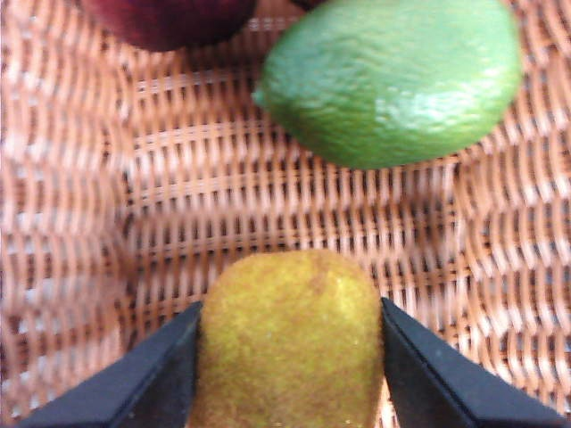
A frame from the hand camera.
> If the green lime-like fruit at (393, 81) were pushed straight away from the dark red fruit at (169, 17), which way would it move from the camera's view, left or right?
Right
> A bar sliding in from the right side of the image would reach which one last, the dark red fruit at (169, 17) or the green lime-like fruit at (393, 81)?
The dark red fruit
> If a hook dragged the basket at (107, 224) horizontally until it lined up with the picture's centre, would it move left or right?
Right
